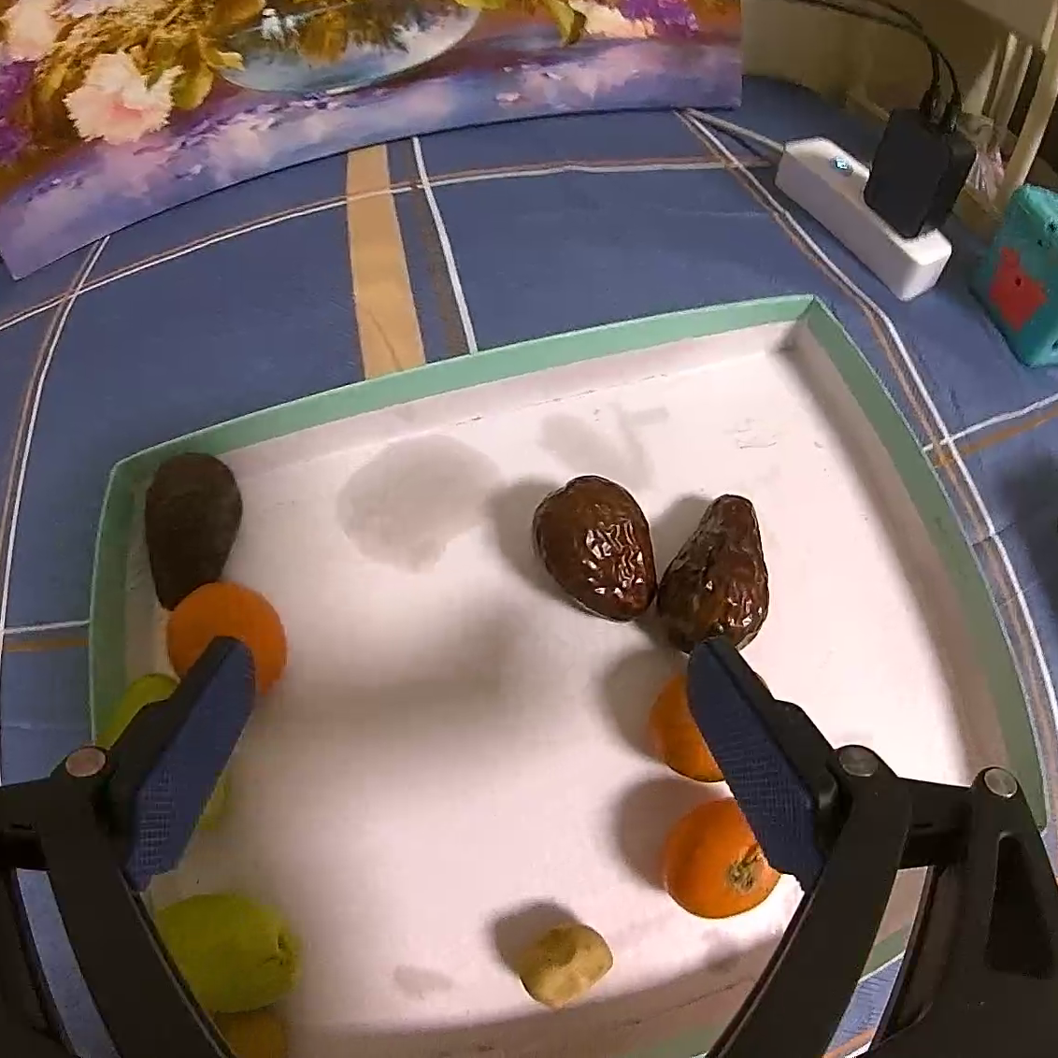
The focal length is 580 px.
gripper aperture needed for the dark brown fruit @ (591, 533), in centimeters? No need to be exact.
3 centimeters
